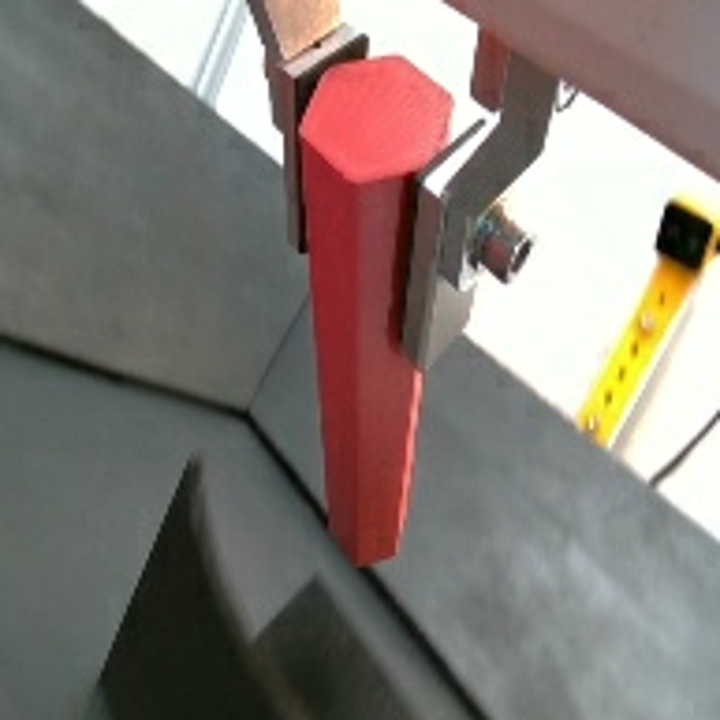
Question: Which is more close to camera, pixel 699,218 or pixel 371,151? Reply in plain English.
Answer: It looks like pixel 371,151 is nearer.

Question: Estimate how far from the lens pixel 46,557 is. Reply in plain English.
Answer: Its depth is about 23.8 centimetres.

Question: Can you tell if pixel 270,210 is closer to the camera than pixel 65,449? (Y/N)
Answer: N

Question: Who's closer to the camera, pixel 35,117 or pixel 718,210? Reply in plain English.
Answer: Pretty sure it's pixel 35,117.

Question: Please determine how far apart pixel 718,210 and pixel 371,151 are. Reply in plain English.
Answer: Estimated: 47.6 centimetres.

